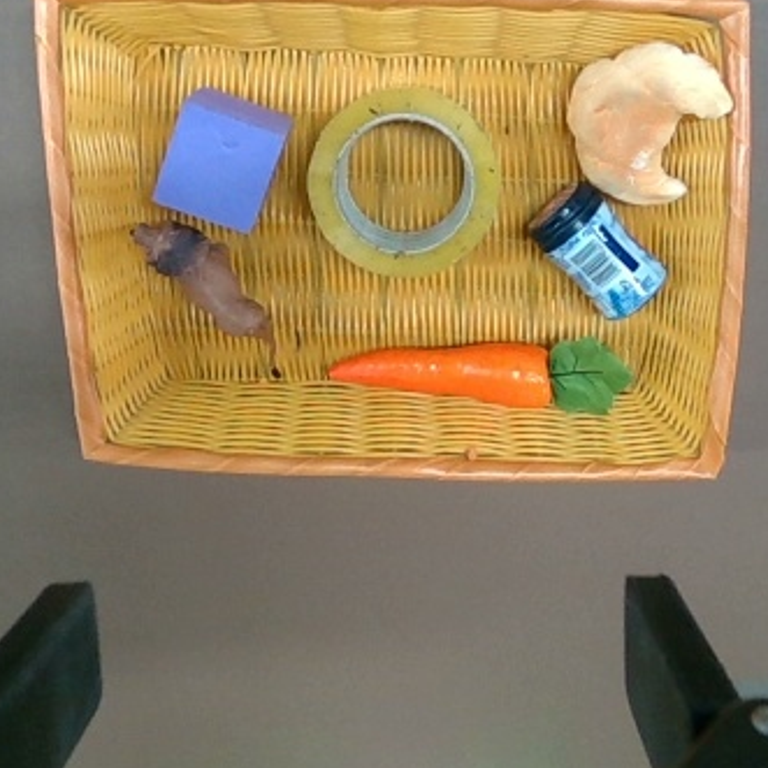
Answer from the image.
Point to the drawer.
no drawer in view
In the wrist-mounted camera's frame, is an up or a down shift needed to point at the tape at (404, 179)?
up
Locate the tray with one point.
(372, 1)
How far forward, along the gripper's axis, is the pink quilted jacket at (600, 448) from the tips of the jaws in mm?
no pink quilted jacket in this image
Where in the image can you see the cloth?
not in view
